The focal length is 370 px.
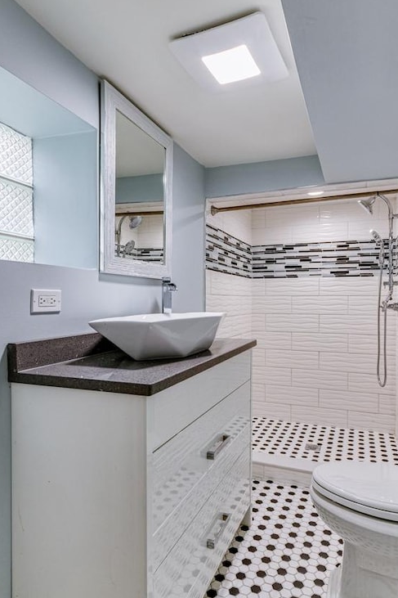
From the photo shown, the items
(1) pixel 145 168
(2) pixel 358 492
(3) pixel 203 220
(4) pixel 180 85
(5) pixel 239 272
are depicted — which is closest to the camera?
(2) pixel 358 492

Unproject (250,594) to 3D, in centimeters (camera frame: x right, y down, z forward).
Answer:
(21, 118, 149)

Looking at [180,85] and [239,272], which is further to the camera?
[239,272]

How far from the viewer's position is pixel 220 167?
2.65 meters

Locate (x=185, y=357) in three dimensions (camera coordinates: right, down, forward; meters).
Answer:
(-0.05, 0.22, 1.41)

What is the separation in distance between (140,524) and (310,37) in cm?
142

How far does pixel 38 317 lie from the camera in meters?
1.31

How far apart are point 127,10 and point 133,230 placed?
2.91ft

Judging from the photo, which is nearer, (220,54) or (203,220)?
(220,54)

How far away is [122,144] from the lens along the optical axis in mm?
1769

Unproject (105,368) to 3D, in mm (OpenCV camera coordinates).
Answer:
(-301, 223, 1217)

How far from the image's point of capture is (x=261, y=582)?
1556mm

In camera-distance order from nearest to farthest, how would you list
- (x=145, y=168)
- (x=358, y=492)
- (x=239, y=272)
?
(x=358, y=492) < (x=145, y=168) < (x=239, y=272)

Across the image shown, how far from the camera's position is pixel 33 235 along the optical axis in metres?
1.59

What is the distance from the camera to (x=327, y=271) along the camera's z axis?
3.34m

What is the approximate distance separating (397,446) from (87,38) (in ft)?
10.4

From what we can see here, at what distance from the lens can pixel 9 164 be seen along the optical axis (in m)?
1.50

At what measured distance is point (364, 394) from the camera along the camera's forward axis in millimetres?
3209

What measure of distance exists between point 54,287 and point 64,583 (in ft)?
3.01

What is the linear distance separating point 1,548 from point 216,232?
7.44 ft

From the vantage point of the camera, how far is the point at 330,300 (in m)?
3.35

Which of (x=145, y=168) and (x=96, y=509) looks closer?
(x=96, y=509)

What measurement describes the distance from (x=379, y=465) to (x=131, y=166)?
1730mm
